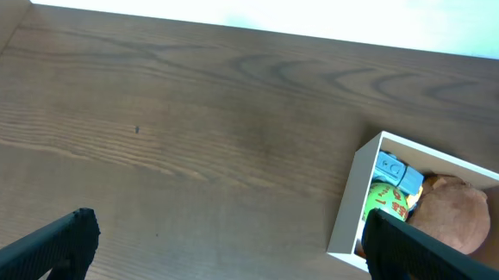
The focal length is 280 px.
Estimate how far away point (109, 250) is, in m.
0.45
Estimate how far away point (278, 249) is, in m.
0.45
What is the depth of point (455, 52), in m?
0.59
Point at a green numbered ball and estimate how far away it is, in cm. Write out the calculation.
Location: (387, 199)
Opposite edges: (366, 201), (406, 201)
Span in pixels = 406 - 366 = 40 px
Actual span ≈ 5.6 cm
Distance from the camera = focal length * actual span / span in pixels = 280 * 5.6 / 40 = 39.2 cm
